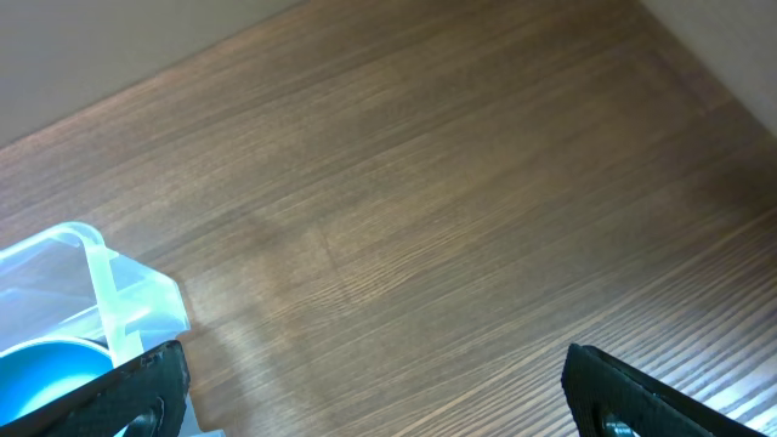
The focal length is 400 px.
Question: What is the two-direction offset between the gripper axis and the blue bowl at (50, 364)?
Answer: 304 millimeters to the left, 197 millimeters down

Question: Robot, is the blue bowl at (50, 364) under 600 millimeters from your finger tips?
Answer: yes

